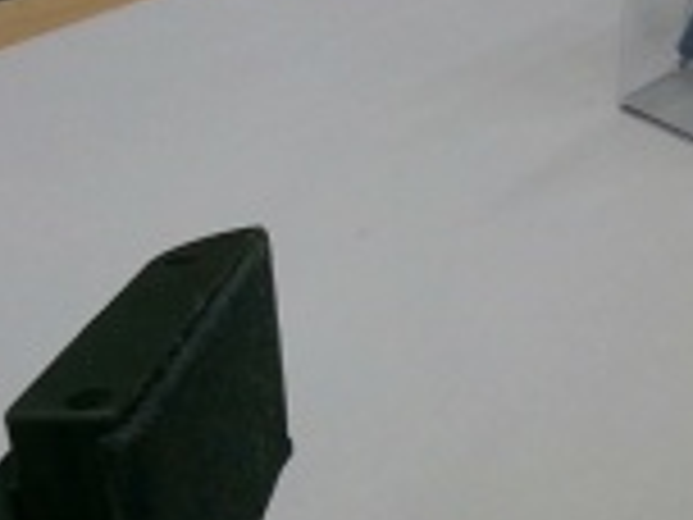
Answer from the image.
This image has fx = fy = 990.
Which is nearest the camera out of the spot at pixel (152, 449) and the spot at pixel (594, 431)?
spot at pixel (152, 449)

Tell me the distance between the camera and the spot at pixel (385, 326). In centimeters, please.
28.8

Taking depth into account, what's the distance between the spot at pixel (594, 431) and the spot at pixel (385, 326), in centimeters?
7.1

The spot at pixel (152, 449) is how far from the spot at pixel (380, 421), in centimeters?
18.4

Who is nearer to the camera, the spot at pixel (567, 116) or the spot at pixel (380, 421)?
spot at pixel (380, 421)

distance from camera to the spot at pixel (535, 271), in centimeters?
30.0

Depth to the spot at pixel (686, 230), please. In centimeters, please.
30.8

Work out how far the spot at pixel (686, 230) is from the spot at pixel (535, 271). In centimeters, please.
5.3

